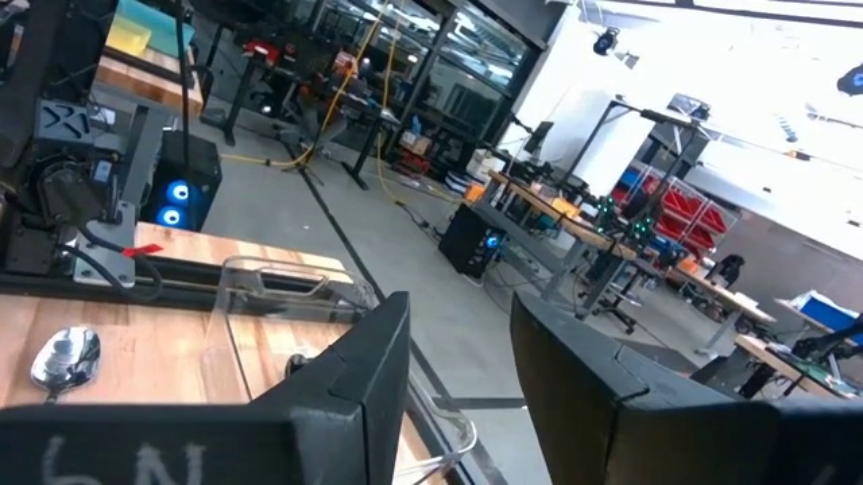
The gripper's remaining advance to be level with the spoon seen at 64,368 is 18.6 cm.
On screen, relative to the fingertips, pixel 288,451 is lower.
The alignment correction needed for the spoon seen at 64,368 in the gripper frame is 29.7 cm left and 15.9 cm down.
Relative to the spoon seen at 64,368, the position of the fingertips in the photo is higher.
